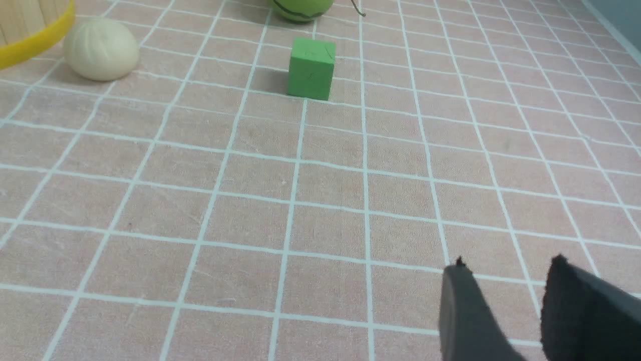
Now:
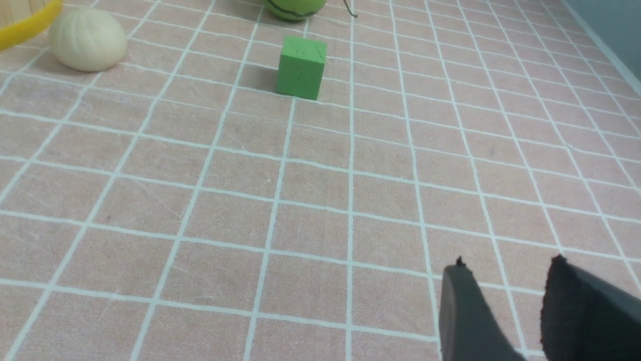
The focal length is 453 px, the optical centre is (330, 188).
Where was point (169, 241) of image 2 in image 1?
[190, 246]
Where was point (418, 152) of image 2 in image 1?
[432, 148]
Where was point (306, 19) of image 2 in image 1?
[314, 20]
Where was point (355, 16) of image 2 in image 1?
[363, 14]
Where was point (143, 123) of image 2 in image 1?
[159, 130]
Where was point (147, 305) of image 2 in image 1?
[172, 309]
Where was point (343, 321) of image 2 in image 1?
[365, 319]
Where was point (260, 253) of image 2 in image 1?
[279, 255]
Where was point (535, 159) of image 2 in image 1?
[551, 151]
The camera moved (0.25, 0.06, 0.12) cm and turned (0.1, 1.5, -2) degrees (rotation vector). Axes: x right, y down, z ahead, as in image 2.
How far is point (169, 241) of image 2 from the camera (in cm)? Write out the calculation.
Same point in image 1: (190, 246)
Lens distortion: small
Corrected for the turn = (190, 246) rotated by (-0.1, -1.5, 2) degrees = (175, 242)
Parallax in x = 175 - 169 = 6 px, too small to triangulate
Depth by eye ≈ 24.6 cm
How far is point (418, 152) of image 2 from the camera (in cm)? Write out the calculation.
Same point in image 1: (432, 148)
Lens distortion: small
Corrected for the turn = (432, 148) rotated by (-0.1, -1.5, 2) degrees = (421, 152)
Parallax in x = 421 - 418 = 3 px, too small to triangulate
Depth by eye ≈ 34.8 cm
